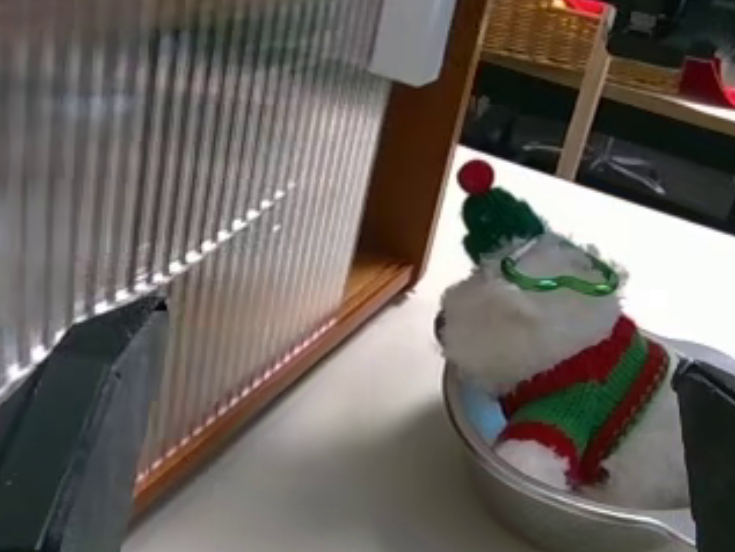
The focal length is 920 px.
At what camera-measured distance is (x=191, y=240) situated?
267 millimetres

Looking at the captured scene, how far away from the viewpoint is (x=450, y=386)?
34.7 centimetres

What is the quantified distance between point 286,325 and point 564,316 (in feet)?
0.35

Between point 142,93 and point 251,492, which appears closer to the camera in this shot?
point 142,93

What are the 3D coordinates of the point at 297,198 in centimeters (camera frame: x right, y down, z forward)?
(-2.5, -2.7, 32.6)

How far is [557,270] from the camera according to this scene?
1.092ft

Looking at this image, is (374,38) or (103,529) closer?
(103,529)

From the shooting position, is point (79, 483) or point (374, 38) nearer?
point (79, 483)

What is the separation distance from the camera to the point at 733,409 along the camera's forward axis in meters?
0.10

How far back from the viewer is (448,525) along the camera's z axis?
1.110 ft

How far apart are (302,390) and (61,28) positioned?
23.1 centimetres

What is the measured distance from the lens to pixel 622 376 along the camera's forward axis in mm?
336

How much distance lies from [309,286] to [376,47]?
3.85 inches

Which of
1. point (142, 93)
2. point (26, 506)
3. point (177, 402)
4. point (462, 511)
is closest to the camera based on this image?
point (26, 506)

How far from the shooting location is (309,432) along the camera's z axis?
370 mm

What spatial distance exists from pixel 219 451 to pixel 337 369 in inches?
3.22

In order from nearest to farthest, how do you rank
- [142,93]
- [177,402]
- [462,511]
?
[142,93] → [177,402] → [462,511]

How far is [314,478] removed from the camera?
0.35 meters

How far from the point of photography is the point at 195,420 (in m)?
0.32

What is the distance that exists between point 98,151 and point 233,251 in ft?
0.28

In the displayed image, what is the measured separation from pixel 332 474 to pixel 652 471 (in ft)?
0.39

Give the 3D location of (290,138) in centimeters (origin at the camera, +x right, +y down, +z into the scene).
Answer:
(-2.5, -4.5, 30.0)

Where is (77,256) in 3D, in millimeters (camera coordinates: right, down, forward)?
(-70, -5, 223)
